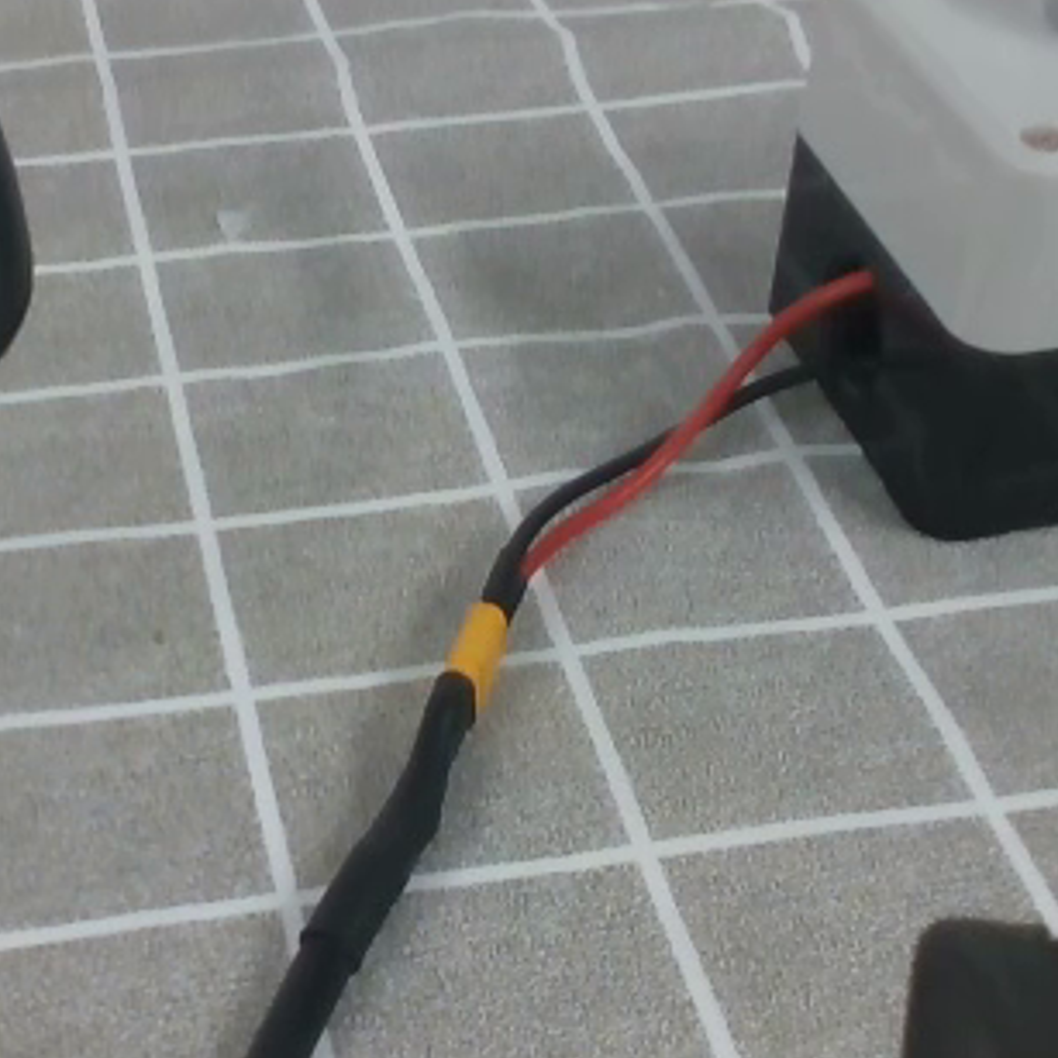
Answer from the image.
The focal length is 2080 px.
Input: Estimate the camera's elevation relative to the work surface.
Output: roughly 213 mm
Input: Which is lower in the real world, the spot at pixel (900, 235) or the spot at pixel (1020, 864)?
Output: the spot at pixel (1020, 864)
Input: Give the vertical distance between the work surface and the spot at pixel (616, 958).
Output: roughly 0 mm
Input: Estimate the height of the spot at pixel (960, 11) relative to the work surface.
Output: roughly 66 mm
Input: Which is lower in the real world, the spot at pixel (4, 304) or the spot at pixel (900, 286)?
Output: the spot at pixel (900, 286)
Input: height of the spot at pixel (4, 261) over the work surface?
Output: roughly 56 mm
